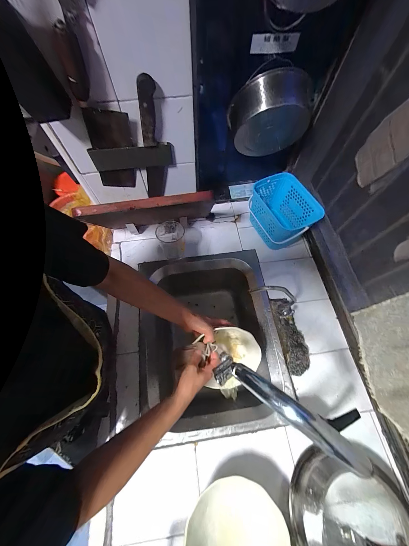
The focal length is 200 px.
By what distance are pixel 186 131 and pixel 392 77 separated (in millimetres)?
506

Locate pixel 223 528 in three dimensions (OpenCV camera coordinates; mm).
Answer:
(38, 514, 405)

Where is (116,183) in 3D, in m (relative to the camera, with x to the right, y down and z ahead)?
(-0.249, -0.253, 0.566)

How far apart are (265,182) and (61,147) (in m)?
0.554

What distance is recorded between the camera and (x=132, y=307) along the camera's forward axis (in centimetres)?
62.5

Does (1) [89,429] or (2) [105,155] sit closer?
(1) [89,429]

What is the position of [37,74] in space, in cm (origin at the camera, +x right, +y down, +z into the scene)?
(-27.8, -33.1, 33.5)

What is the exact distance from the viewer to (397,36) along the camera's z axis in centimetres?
43.6

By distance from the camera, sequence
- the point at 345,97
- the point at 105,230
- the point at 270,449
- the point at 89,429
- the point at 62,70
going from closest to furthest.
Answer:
the point at 62,70 < the point at 89,429 < the point at 270,449 < the point at 345,97 < the point at 105,230

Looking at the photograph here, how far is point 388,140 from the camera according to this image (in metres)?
0.465

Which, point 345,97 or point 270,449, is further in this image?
point 345,97

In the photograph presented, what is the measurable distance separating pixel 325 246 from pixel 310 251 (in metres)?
0.052

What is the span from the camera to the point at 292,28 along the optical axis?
41.1cm

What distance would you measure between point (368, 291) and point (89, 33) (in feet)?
2.783

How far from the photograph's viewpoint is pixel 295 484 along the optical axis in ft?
1.422

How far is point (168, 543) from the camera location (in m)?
0.411

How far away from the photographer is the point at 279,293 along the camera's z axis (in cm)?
62.3

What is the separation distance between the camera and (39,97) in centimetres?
35.5

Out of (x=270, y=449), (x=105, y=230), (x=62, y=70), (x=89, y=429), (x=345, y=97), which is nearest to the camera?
(x=62, y=70)

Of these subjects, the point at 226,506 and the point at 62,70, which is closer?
the point at 62,70

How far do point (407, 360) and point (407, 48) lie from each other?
0.663 m

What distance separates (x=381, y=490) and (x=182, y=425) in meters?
0.442

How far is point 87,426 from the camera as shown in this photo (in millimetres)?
422
